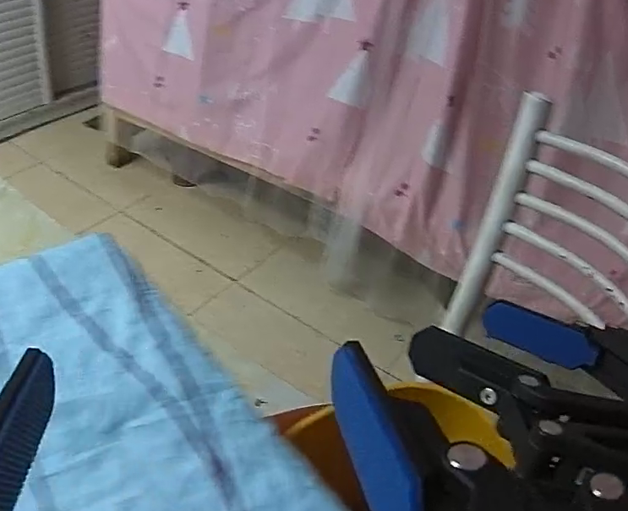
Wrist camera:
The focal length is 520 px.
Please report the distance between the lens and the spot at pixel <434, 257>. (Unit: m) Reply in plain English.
Approximately 1.28 m.

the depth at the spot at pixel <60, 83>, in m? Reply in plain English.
I'd estimate 2.07 m.

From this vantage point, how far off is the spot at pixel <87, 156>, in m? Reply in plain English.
That's 1.87 m.

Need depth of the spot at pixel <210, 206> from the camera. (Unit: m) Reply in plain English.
It's about 1.73 m away.

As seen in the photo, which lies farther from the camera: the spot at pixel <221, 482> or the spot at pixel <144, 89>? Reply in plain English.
Farther: the spot at pixel <144, 89>

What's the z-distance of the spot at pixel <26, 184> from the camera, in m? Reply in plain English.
Roughly 1.66 m.

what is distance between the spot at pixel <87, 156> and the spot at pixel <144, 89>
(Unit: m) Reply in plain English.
I get 0.50 m.

